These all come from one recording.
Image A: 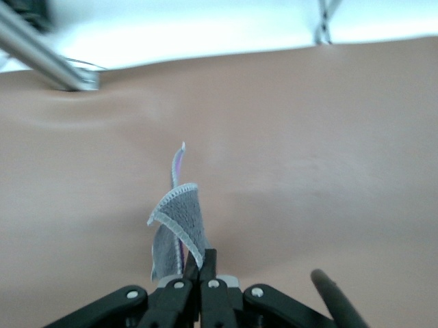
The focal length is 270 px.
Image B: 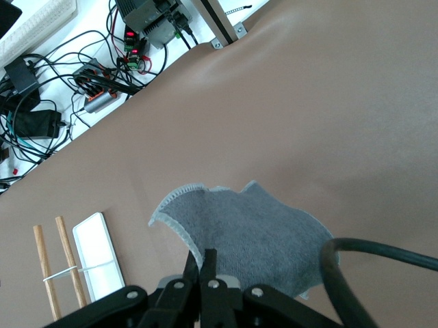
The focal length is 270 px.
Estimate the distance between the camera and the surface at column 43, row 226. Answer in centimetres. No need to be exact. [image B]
75 cm

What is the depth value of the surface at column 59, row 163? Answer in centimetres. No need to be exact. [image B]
76 cm

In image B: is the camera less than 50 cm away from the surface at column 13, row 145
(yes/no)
no

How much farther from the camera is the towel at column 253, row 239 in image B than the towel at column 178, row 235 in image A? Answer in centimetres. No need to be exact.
4 cm

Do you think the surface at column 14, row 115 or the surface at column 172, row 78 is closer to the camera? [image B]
the surface at column 172, row 78

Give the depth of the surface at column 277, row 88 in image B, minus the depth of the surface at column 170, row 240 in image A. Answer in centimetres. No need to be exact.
34 cm

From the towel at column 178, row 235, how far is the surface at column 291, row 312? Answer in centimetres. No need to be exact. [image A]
7 cm

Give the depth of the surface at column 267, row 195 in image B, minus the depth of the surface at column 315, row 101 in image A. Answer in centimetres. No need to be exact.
-24 cm

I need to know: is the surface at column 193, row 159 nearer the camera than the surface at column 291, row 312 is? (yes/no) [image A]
no

